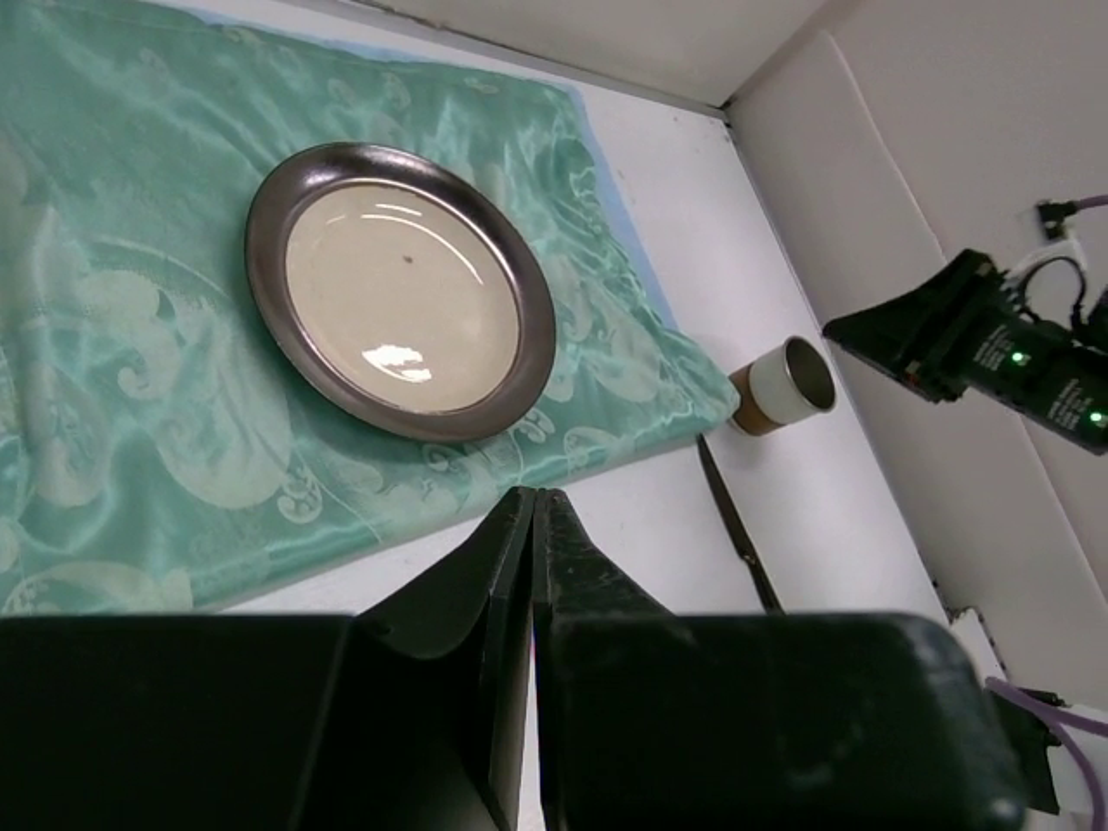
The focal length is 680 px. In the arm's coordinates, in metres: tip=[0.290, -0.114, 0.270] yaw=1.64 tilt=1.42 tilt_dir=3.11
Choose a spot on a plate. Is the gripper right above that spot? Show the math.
Plate: pixel (399, 289)
Going straight down, the gripper lands at: (252, 658)
Gap right in the picture ≈ 0.044 m
Gap up in the picture ≈ 0.246 m
Picture right, in the arm's axes = (cos(yaw), sin(yaw)) = (cos(1.64), sin(1.64)) = (-0.069, 0.998)
Picture up, in the arm's axes = (-sin(yaw), cos(yaw)) = (-0.998, -0.069)
Move = gap right × picture right + gap up × picture up = 0.044 × (-0.069, 0.998) + 0.246 × (-0.998, -0.069) = (-0.249, 0.027) m
Target = tip + move = (0.290, -0.114) + (-0.249, 0.027) = (0.041, -0.087) m
Distance to move = √((-0.249)² + 0.027²) = 0.250 m
Lined up (within 0.02 m)? 0.250 ≥ 0.02, so no
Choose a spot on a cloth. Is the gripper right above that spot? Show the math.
Cloth: pixel (179, 475)
Going straight down, the gripper lands at: (252, 658)
Gap right in the picture ≈ -0.053 m
Gap up in the picture ≈ 0.084 m
Picture right, in the arm's axes = (cos(yaw), sin(yaw)) = (cos(1.64), sin(1.64)) = (-0.069, 0.998)
Picture up, in the arm's axes = (-sin(yaw), cos(yaw)) = (-0.998, -0.069)
Move = gap right × picture right + gap up × picture up = -0.053 × (-0.069, 0.998) + 0.084 × (-0.998, -0.069) = (-0.080, -0.059) m
Target = tip + move = (0.290, -0.114) + (-0.080, -0.059) = (0.210, -0.173) m
Distance to move = √((-0.080)² + (-0.059)²) = 0.099 m
Lined up (within 0.02 m)? 0.099 ≥ 0.02, so no
